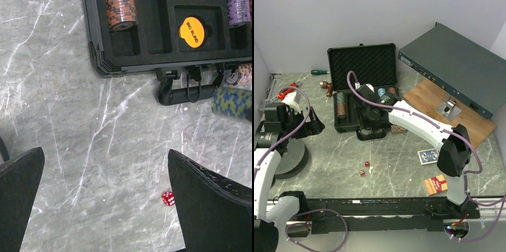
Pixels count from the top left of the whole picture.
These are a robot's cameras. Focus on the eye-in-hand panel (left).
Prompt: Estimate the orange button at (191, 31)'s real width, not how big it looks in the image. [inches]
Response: ~1.8 in

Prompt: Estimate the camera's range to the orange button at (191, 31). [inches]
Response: ~14.0 in

